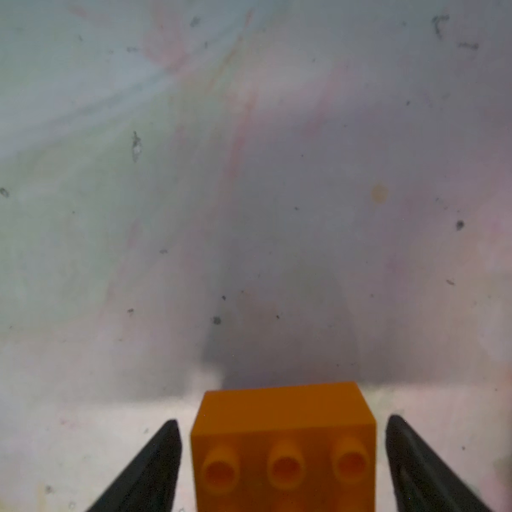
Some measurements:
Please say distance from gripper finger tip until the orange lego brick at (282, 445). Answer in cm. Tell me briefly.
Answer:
The orange lego brick at (282, 445) is 2.3 centimetres away.
